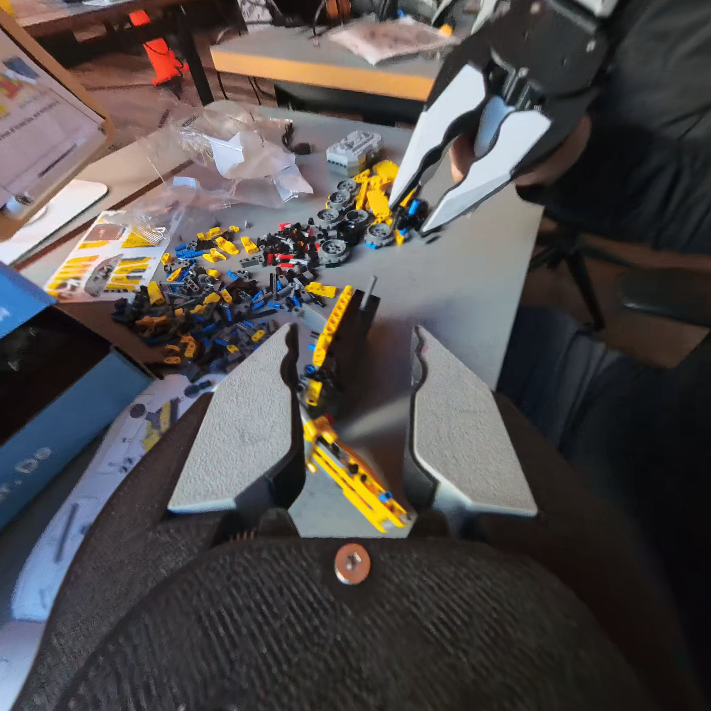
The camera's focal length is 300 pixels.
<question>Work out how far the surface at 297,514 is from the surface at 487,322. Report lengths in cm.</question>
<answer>The vector from the surface at 297,514 to the surface at 487,322 has a length of 26 cm.</answer>
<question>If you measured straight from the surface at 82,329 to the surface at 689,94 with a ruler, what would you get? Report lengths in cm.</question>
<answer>From the surface at 82,329 to the surface at 689,94 it is 116 cm.</answer>
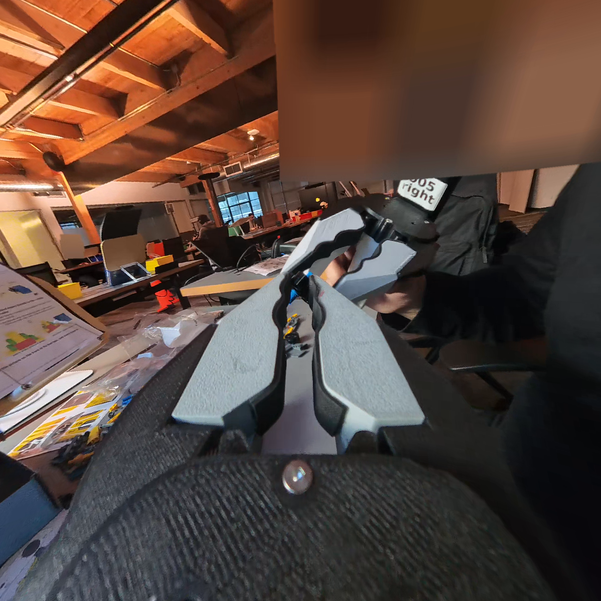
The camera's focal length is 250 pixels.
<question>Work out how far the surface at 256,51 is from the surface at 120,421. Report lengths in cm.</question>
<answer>The vector from the surface at 256,51 to the surface at 120,421 has a length of 490 cm.</answer>
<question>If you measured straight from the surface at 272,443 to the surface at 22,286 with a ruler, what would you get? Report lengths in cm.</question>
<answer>From the surface at 272,443 to the surface at 22,286 it is 67 cm.</answer>
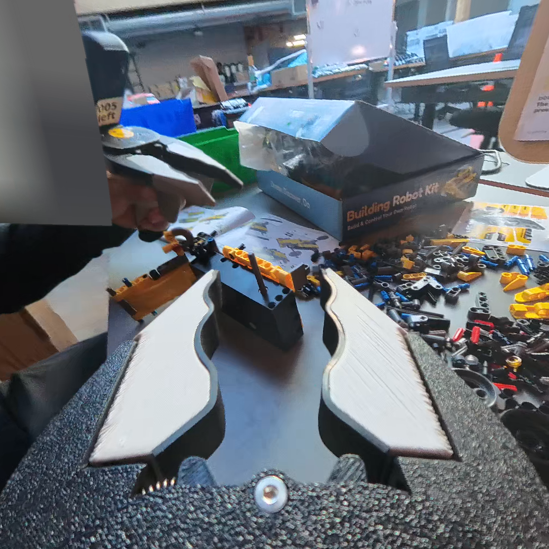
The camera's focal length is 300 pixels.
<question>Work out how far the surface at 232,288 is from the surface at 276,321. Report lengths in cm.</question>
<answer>The vector from the surface at 232,288 to the surface at 276,321 has a length of 5 cm.</answer>
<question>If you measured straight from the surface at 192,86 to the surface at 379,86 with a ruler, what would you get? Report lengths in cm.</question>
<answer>From the surface at 192,86 to the surface at 379,86 it is 299 cm.</answer>
